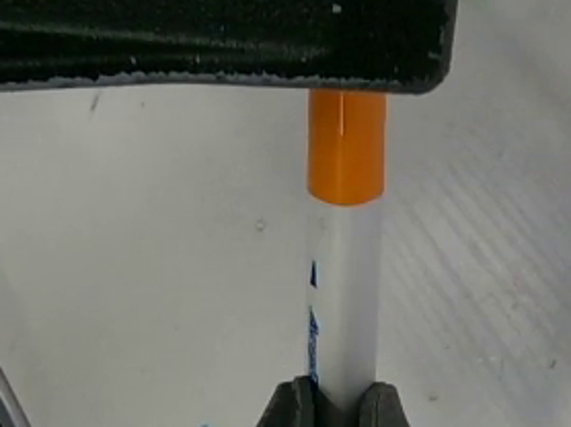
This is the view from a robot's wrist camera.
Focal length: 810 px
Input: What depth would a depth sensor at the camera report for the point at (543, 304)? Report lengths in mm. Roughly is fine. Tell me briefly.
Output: Approximately 232 mm.
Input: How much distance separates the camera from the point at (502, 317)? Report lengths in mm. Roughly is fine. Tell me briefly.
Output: Maybe 238 mm.
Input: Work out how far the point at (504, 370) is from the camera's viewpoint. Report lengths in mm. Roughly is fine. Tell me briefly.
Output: Roughly 237 mm from the viewpoint.
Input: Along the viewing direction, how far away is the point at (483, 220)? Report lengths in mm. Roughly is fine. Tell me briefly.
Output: Maybe 243 mm.
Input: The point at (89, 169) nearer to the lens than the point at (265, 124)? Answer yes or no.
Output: No
